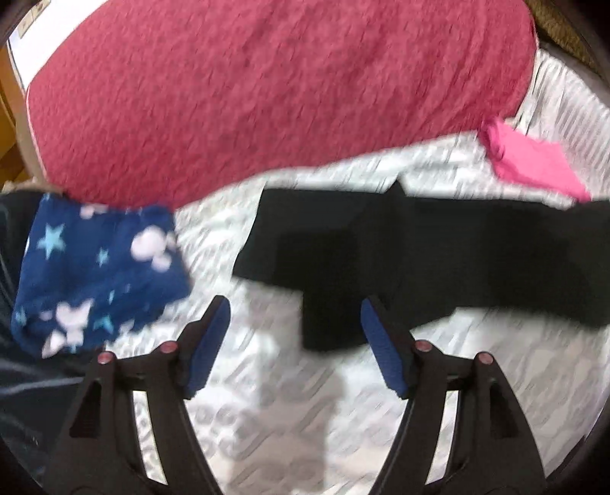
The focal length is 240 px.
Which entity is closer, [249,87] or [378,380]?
[378,380]

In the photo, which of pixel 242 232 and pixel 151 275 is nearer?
pixel 151 275

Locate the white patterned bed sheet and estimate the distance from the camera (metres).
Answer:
[267,400], 0.191 metres

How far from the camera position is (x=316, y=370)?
0.667 feet

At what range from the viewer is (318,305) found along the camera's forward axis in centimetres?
24.2

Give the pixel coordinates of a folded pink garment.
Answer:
(534, 160)

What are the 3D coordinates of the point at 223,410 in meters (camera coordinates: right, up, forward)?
(-0.074, -0.172, 0.187)

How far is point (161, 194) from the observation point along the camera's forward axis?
36.8cm

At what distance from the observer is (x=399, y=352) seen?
0.242 ft

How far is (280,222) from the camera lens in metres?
0.323

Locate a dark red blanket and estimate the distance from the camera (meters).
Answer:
(267, 95), 0.287 meters

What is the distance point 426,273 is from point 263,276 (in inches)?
7.48

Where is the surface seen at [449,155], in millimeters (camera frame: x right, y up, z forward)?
(264, 150, 320)

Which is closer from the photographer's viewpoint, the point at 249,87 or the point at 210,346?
the point at 210,346

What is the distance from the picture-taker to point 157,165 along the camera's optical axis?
0.327 metres

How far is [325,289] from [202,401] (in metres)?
0.187

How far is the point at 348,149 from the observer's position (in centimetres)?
36.2

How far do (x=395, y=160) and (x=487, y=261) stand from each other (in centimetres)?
20.9

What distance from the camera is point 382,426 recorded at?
151mm

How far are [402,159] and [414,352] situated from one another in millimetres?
335
